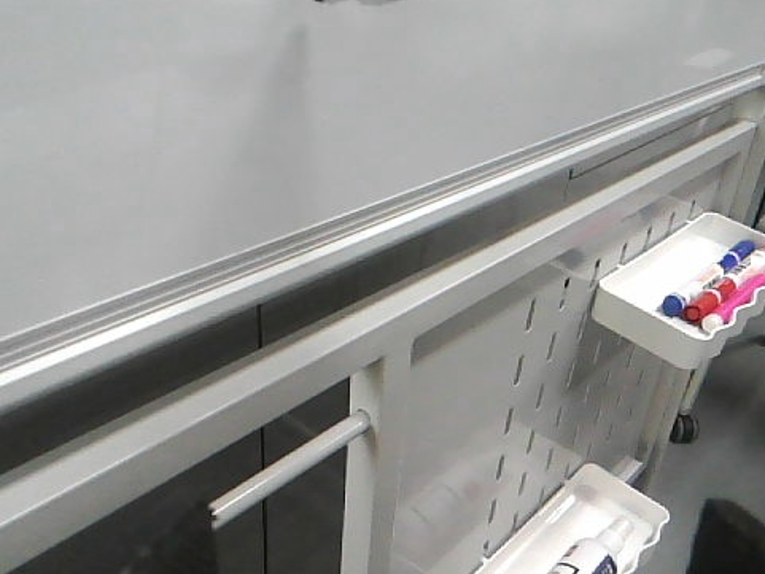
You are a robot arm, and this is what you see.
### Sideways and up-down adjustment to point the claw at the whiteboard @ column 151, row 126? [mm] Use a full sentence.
For a straight-on approach to the whiteboard, shift the end effector 81 millimeters left and 47 millimeters up.

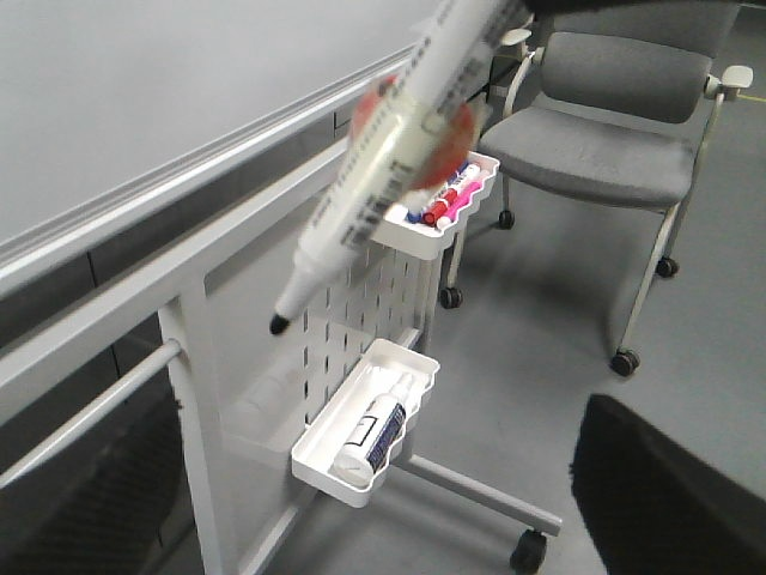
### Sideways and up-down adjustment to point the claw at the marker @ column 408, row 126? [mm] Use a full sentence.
For a straight-on approach to the marker @ column 408, row 126, shift the end effector 6 millimeters right and 55 millimeters up.

